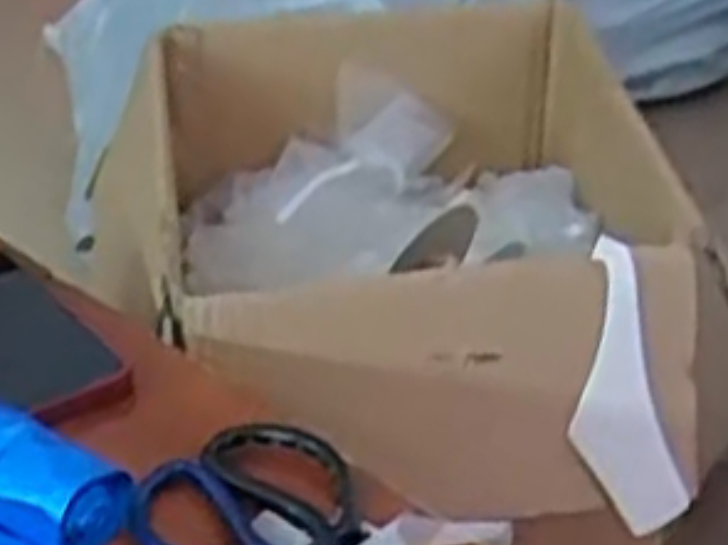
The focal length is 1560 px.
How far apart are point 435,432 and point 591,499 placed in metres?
0.109

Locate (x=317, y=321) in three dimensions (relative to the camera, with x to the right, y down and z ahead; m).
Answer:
(-0.027, 0.028, 0.900)

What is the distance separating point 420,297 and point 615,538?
0.686 feet

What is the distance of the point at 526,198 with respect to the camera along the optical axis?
1.213 m

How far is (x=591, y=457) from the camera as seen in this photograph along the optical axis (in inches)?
37.56

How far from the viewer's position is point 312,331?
0.904m

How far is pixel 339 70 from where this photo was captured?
1.257 m

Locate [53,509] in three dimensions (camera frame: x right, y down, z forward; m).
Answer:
(-0.143, 0.109, 0.718)

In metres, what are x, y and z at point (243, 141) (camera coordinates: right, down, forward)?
(-0.102, -0.110, 1.314)

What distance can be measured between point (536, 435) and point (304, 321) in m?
0.161

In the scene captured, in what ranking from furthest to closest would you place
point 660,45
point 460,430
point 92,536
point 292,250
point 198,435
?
point 660,45
point 292,250
point 460,430
point 198,435
point 92,536

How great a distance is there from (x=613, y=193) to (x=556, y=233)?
7.3 cm

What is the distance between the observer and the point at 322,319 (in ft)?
2.942

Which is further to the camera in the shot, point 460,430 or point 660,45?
point 660,45

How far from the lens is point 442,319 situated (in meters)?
0.909

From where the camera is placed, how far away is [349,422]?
0.936 m

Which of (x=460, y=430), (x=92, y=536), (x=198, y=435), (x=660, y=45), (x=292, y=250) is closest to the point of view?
(x=92, y=536)

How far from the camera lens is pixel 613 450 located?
0.953 metres

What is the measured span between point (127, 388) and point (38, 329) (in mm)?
120

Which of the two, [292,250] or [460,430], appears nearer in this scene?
[460,430]

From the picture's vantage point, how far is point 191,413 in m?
0.843

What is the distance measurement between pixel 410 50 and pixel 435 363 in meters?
0.428

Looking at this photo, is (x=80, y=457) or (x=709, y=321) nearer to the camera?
(x=80, y=457)
